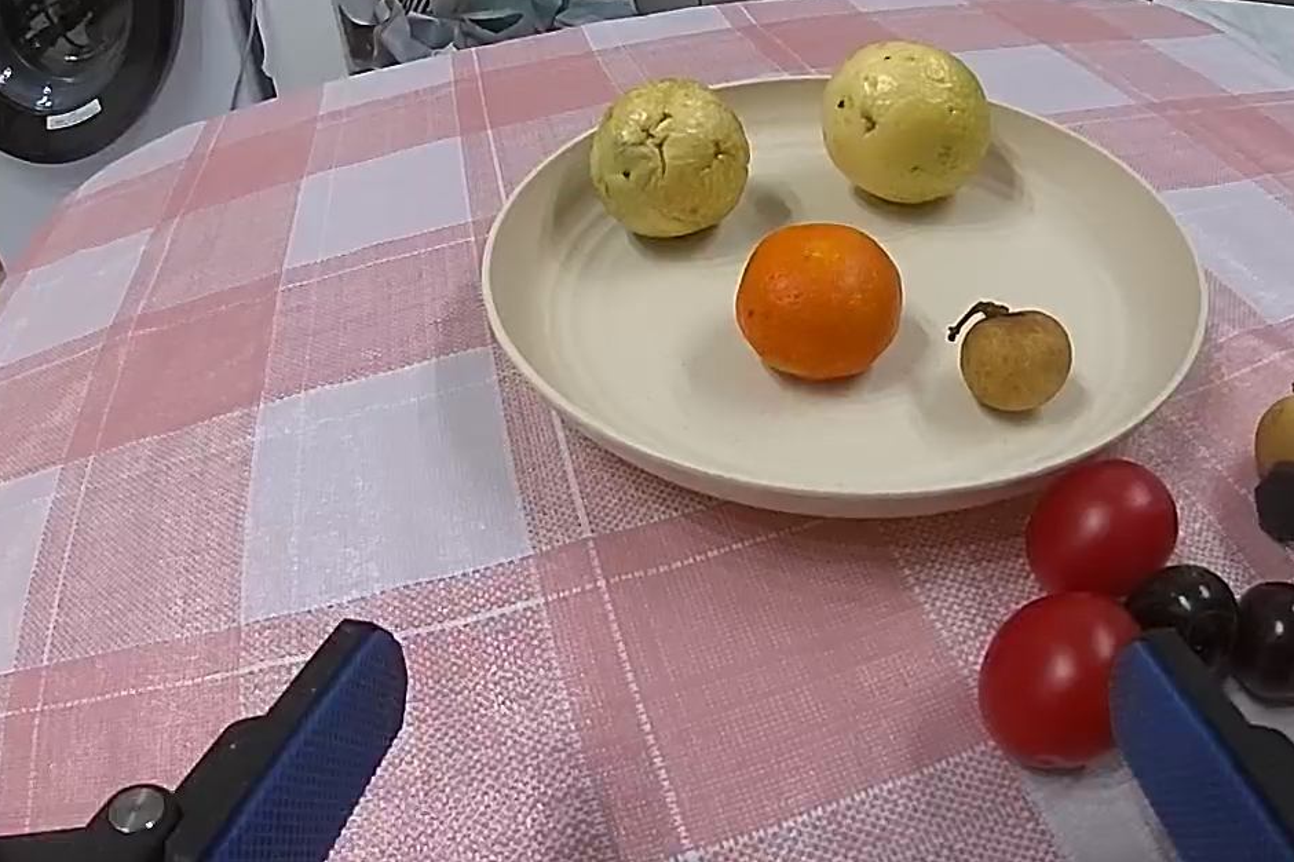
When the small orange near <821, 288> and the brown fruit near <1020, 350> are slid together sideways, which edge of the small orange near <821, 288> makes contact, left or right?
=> Right
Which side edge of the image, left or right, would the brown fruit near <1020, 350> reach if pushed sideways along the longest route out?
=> Left
